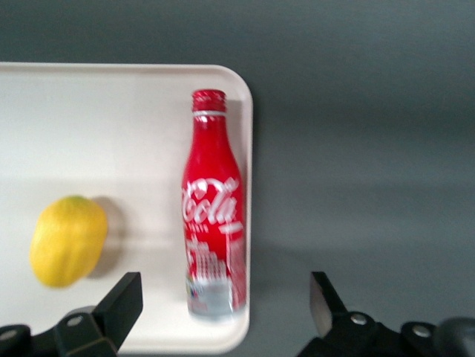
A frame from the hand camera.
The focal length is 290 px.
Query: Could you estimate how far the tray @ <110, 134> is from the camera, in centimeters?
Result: 27.1 cm
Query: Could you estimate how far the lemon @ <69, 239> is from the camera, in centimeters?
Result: 23.4 cm
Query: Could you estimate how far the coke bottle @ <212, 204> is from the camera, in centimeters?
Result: 22.7 cm
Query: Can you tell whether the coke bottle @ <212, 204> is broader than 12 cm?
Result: no
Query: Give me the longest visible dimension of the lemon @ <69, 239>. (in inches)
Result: 3.1 in
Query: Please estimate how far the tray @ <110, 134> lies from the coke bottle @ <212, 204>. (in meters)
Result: 0.127 m
